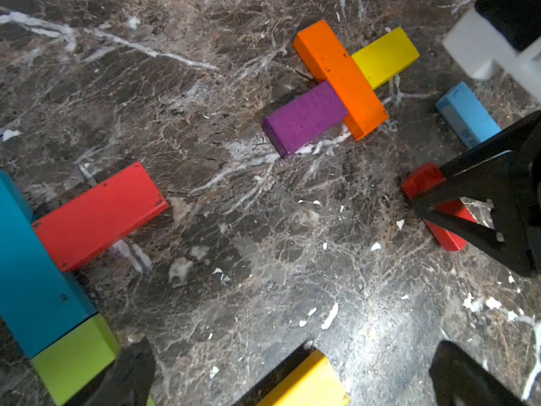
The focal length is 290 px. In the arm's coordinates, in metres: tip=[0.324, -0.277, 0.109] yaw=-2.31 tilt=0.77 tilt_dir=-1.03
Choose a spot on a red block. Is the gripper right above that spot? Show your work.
Red block: pixel (100, 214)
Spot straight below the gripper: (248, 315)
Gap right in the picture ≈ -0.085 m
Gap up in the picture ≈ 0.054 m
Picture right, in the arm's axes = (cos(yaw), sin(yaw)) = (cos(-2.31), sin(-2.31)) = (-0.674, -0.739)
Picture up, in the arm's axes = (-sin(yaw), cos(yaw)) = (0.739, -0.674)
Move = gap right * picture right + gap up * picture up = -0.085 * (-0.674, -0.739) + 0.054 * (0.739, -0.674) = (0.097, 0.026) m
Goal = tip + move = (0.324, -0.277) + (0.097, 0.026) = (0.421, -0.251) m
Length of the move = sqrt(0.097^2 + 0.026^2) = 0.100 m
Lined up (within 0.02 m)? 0.100 >= 0.02, so no
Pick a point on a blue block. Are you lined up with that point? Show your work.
Blue block: pixel (7, 263)
Spot straight below the gripper: (248, 315)
Gap right in the picture ≈ -0.123 m
Gap up in the picture ≈ 0.029 m
Picture right, in the arm's axes = (cos(yaw), sin(yaw)) = (cos(-2.31), sin(-2.31)) = (-0.674, -0.739)
Picture up, in the arm's axes = (-sin(yaw), cos(yaw)) = (0.739, -0.674)
Move = gap right * picture right + gap up * picture up = -0.123 * (-0.674, -0.739) + 0.029 * (0.739, -0.674) = (0.104, 0.071) m
Goal = tip + move = (0.324, -0.277) + (0.104, 0.071) = (0.428, -0.206) m
Length of the move = sqrt(0.104^2 + 0.071^2) = 0.126 m
Lined up (within 0.02 m)? 0.126 >= 0.02, so no
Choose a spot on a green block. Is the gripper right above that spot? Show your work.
Green block: pixel (75, 355)
Spot straight below the gripper: (248, 315)
Gap right in the picture ≈ -0.088 m
Gap up in the picture ≈ -0.012 m
Picture right, in the arm's axes = (cos(yaw), sin(yaw)) = (cos(-2.31), sin(-2.31)) = (-0.674, -0.739)
Picture up, in the arm's axes = (-sin(yaw), cos(yaw)) = (0.739, -0.674)
Move = gap right * picture right + gap up * picture up = -0.088 * (-0.674, -0.739) + (-0.012) * (0.739, -0.674) = (0.050, 0.073) m
Goal = tip + move = (0.324, -0.277) + (0.050, 0.073) = (0.374, -0.204) m
Length of the move = sqrt(0.050^2 + 0.073^2) = 0.088 m
Lined up (within 0.02 m)? 0.088 >= 0.02, so no
